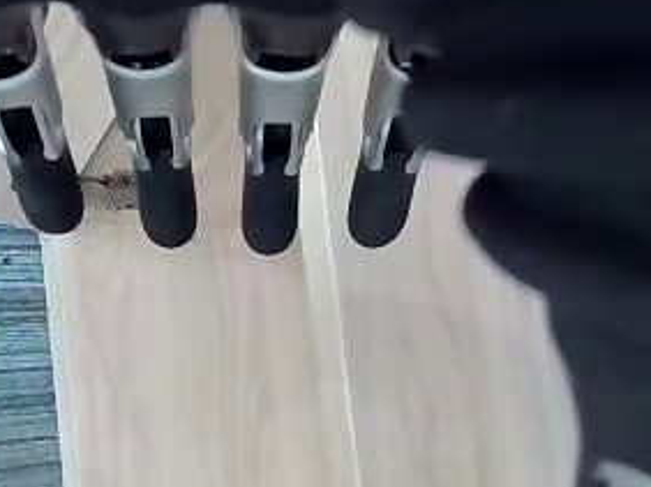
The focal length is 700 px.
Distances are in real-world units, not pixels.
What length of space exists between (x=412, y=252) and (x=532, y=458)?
3.39 inches

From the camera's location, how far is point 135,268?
594mm

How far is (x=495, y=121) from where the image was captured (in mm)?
60

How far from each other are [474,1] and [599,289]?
0.078ft

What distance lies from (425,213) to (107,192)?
12.63 inches

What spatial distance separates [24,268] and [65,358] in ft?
0.34

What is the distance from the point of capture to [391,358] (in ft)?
0.77

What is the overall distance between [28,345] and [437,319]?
1.530 ft

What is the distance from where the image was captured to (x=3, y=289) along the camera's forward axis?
0.60 meters

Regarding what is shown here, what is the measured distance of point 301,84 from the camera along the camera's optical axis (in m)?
0.14

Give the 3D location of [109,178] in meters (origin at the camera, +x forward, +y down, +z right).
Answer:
(0.491, -0.044, -0.151)

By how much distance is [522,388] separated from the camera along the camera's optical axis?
0.26m

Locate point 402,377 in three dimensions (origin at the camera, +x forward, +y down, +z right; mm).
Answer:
(233, 45, 26)

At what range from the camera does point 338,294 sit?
0.758 ft

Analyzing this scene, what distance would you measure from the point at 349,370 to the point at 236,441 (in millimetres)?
407

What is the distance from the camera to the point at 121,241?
0.59m

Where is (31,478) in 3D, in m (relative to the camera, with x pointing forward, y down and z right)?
(0.564, 0.204, -0.256)

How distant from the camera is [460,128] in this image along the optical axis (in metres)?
0.06
